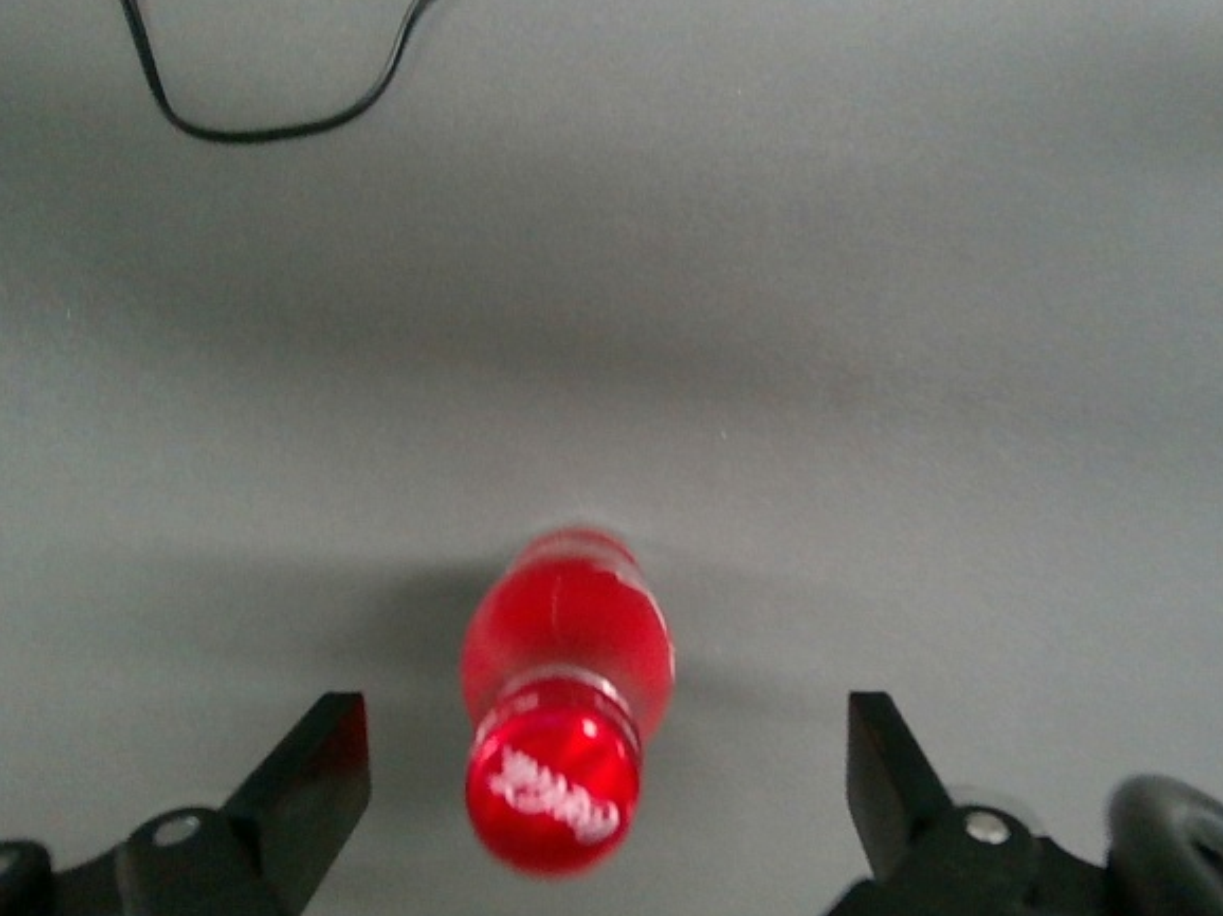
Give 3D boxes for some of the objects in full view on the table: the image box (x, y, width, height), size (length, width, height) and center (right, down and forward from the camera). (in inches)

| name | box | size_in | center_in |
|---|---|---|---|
| red bottle | [461, 529, 214, 347] | [1.7, 1.6, 7.3] | [-0.4, 1.6, 8.2] |

